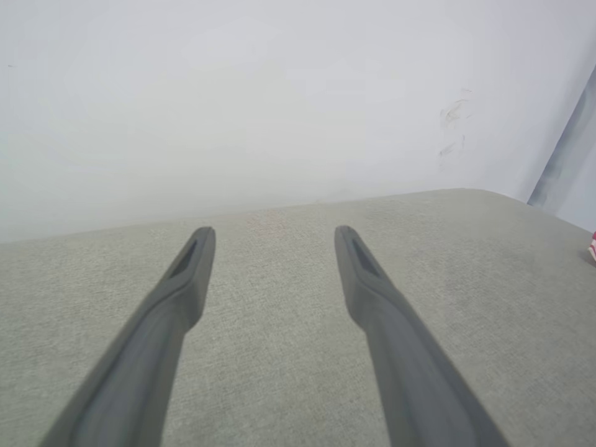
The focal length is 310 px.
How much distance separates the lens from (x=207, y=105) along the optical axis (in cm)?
48.6

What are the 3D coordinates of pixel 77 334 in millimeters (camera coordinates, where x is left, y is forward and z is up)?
(154, 206, -78)

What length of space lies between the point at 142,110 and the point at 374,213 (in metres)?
0.381

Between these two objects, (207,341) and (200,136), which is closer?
(207,341)

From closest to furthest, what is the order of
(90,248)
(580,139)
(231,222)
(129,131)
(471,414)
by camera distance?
(471,414)
(90,248)
(231,222)
(129,131)
(580,139)

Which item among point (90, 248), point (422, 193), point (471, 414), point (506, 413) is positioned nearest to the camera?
point (471, 414)

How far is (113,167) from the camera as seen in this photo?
0.471 meters

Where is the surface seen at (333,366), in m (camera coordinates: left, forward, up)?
(-0.024, 0.211, -0.097)

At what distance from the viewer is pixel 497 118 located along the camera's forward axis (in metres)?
0.795

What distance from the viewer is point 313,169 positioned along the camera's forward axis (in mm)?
628

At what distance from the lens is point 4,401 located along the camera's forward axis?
0.531ft

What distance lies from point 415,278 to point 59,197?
0.522 metres

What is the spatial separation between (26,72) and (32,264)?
283 millimetres

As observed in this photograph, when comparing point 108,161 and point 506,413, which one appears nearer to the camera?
point 506,413

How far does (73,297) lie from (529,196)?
127.0 centimetres

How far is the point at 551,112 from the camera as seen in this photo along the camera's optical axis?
87.9cm

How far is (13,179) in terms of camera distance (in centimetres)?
42.1

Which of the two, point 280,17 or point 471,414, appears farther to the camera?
point 280,17

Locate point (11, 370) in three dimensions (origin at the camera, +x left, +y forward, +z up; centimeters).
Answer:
(17.8, 17.8, -9.2)

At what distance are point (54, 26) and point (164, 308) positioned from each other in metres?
0.488

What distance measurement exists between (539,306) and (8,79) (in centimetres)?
67.2

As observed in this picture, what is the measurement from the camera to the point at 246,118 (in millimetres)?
522

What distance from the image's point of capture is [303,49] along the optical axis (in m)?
0.507
